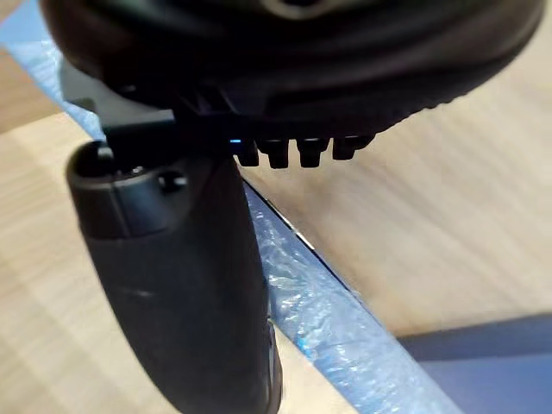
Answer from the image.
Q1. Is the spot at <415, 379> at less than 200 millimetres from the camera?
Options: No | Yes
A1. Yes

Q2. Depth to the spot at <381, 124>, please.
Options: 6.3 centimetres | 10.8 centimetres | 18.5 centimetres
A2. 6.3 centimetres

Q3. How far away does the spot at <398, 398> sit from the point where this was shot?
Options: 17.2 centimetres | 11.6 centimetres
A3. 11.6 centimetres

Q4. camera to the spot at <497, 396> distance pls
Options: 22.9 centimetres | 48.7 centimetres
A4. 22.9 centimetres

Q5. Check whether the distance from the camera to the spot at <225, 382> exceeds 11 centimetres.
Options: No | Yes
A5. No

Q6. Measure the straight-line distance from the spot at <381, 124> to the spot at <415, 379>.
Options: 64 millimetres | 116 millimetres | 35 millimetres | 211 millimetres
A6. 116 millimetres

